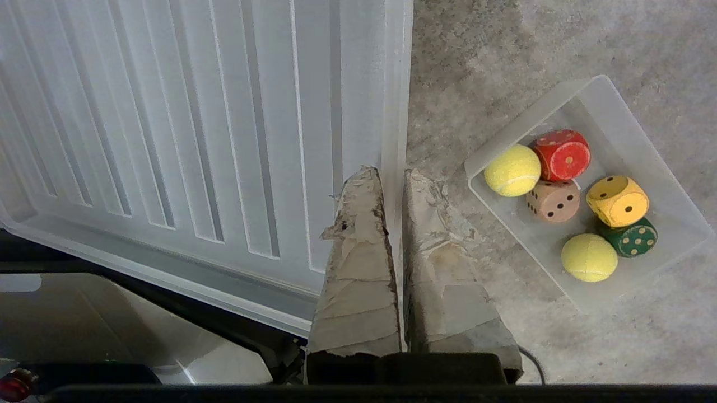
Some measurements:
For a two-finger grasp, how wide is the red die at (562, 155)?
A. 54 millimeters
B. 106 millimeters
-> A
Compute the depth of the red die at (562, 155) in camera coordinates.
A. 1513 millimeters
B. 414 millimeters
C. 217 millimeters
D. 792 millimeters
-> B
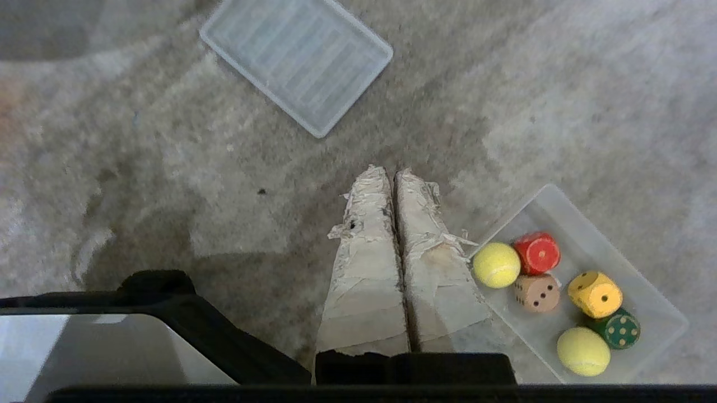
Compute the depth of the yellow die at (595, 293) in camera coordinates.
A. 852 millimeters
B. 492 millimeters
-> B
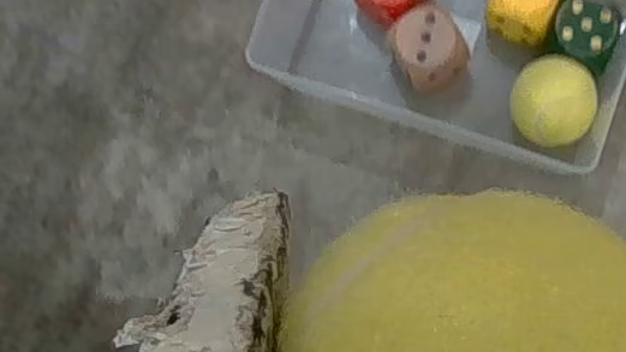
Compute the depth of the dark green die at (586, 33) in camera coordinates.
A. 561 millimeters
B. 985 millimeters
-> A
